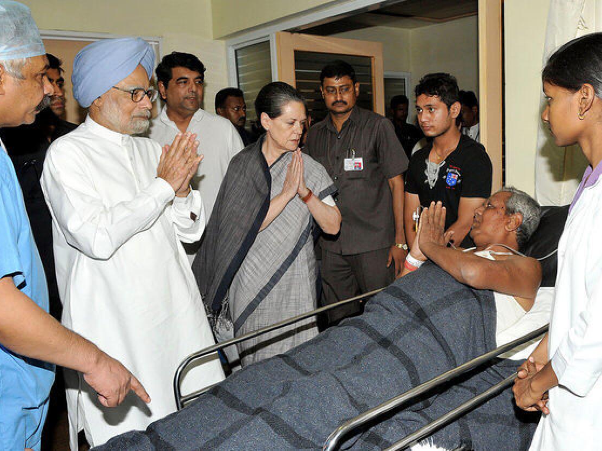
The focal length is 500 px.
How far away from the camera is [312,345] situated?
78.8 inches

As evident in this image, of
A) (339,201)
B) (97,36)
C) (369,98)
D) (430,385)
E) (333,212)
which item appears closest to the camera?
(430,385)

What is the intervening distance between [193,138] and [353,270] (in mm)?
1677

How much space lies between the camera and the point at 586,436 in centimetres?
128

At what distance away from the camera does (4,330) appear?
3.87 feet

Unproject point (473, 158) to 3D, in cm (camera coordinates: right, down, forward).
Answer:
(95, -37, 274)

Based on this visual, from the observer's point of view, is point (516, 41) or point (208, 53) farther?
point (208, 53)

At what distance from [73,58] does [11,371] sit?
3.86m

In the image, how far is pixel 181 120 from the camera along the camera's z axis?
11.6 feet

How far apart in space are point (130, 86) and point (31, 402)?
120 centimetres

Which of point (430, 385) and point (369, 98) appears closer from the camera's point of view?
point (430, 385)

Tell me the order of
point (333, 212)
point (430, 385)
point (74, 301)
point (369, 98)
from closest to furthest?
point (430, 385) < point (74, 301) < point (333, 212) < point (369, 98)

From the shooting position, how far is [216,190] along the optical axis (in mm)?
3522

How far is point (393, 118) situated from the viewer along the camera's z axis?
22.0ft

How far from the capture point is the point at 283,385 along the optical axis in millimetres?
1642

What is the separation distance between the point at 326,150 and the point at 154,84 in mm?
1896

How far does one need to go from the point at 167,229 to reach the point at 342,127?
167cm

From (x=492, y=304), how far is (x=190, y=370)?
1307mm

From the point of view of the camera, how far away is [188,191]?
2.16 metres

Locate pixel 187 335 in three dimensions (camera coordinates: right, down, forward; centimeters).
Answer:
(-47, 46, 207)

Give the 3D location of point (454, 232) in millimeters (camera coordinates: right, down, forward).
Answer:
(825, 36, 2682)

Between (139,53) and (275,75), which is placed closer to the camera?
(139,53)

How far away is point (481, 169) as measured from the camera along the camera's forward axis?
106 inches
